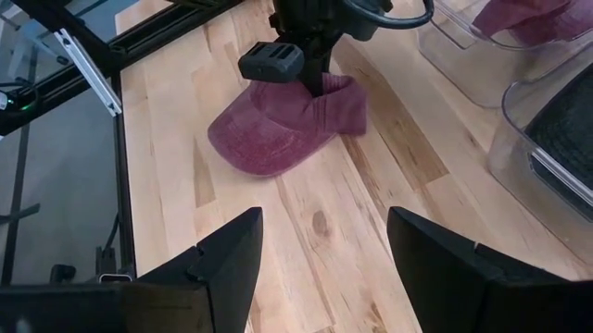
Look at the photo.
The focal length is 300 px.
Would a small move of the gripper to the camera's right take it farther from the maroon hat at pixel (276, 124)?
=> yes
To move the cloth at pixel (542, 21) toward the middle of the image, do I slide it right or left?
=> left
